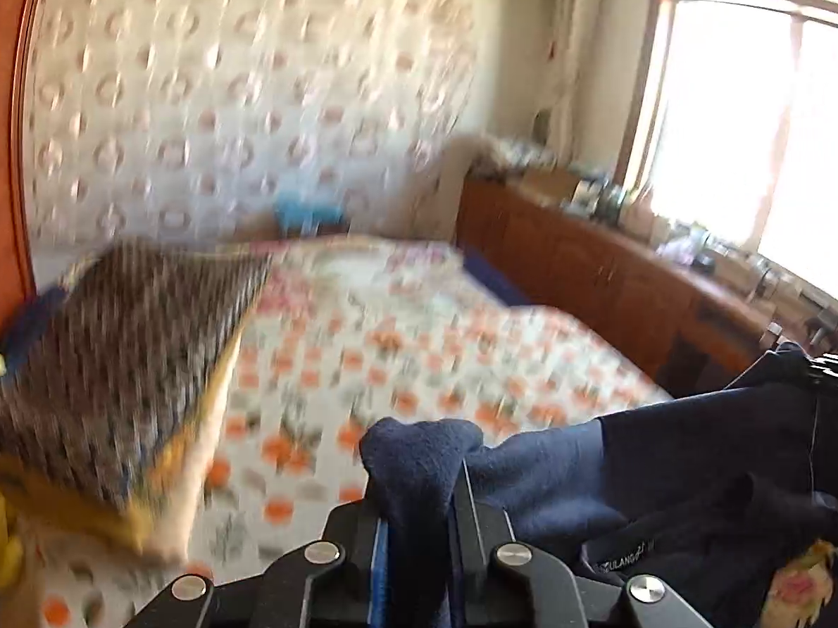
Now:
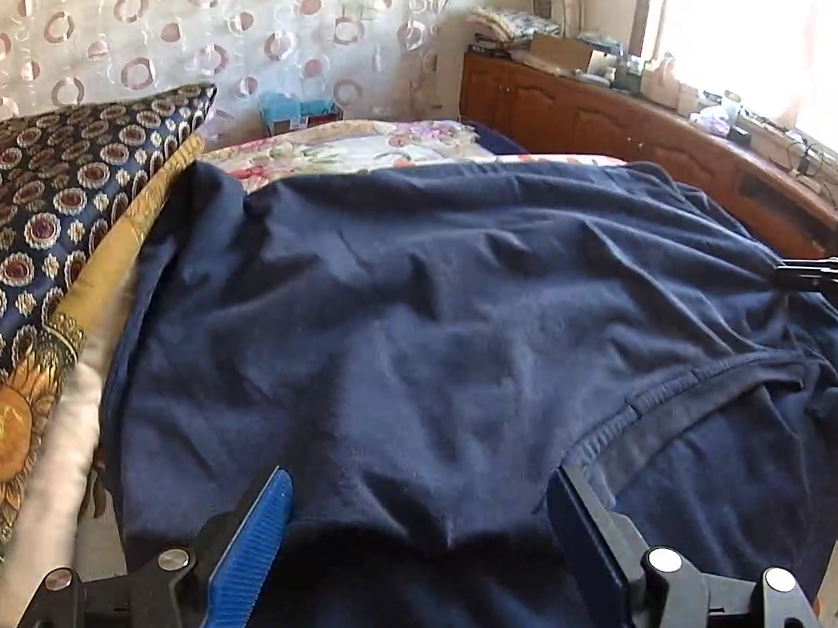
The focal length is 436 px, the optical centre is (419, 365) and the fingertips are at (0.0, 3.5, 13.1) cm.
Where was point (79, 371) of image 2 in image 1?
[201, 431]
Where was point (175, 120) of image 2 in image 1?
[252, 280]
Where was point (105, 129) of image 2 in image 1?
[214, 293]
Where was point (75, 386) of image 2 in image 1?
[201, 438]
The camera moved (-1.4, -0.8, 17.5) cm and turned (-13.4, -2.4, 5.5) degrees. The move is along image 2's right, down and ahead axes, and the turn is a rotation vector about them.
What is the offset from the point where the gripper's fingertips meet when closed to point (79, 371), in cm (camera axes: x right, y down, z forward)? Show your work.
In image 1: (201, 431)
Lens distortion: too large to triangulate
Estimated depth: about 13.9 cm
Right of the camera: about -14.0 cm
Down from the camera: about 0.2 cm
Offset = (right, down, depth) - fingertips = (-14.0, 0.2, 13.9) - (0.0, 3.5, 13.1) = (-14.0, -3.3, 0.8) cm
Would the fingertips close on that exact spot? no
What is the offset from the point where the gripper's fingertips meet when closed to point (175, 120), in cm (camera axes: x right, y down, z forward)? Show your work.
In image 1: (252, 280)
Lens distortion: too large to triangulate
Estimated depth: about 18.5 cm
Right of the camera: about -13.5 cm
Down from the camera: about -13.6 cm
Offset = (right, down, depth) - fingertips = (-13.5, -13.6, 18.5) - (0.0, 3.5, 13.1) = (-13.5, -17.1, 5.4) cm
Would the fingertips close on that exact spot? no
